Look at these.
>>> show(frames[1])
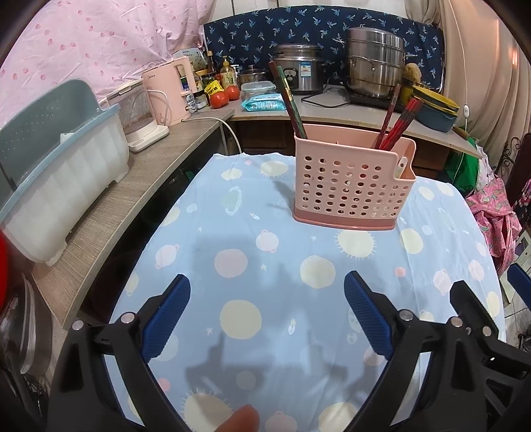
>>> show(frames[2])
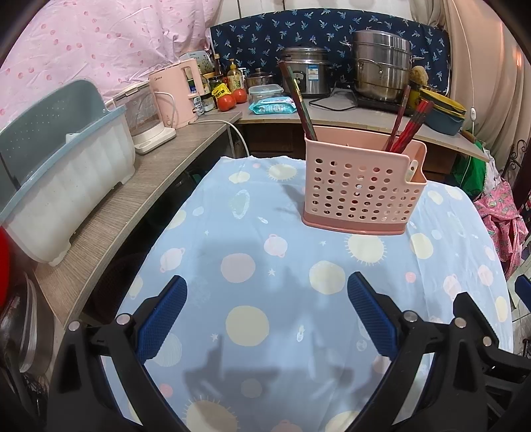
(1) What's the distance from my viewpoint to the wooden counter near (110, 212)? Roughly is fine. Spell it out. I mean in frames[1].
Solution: thirty-three centimetres
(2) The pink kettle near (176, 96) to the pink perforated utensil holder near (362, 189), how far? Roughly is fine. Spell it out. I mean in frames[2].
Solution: sixty-seven centimetres
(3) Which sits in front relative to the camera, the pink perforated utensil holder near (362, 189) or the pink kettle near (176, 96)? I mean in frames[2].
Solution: the pink perforated utensil holder
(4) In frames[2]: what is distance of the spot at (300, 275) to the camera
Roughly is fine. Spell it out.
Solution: twenty-six centimetres
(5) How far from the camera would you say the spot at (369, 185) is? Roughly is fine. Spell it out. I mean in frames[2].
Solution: twenty-five centimetres
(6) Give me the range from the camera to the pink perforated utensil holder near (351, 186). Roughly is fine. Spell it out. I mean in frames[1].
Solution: twenty-six centimetres
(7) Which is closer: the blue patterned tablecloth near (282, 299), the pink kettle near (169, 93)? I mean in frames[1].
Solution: the blue patterned tablecloth
